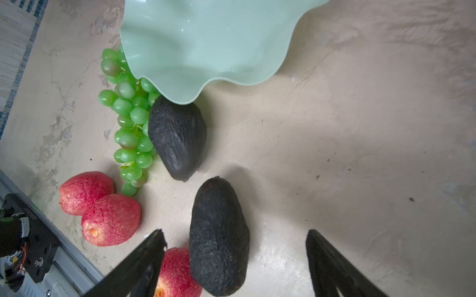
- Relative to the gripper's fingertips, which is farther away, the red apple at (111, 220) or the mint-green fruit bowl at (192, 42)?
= mint-green fruit bowl
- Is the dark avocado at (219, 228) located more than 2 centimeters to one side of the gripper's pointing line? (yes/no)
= yes
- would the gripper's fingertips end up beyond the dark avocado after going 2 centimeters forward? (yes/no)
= no
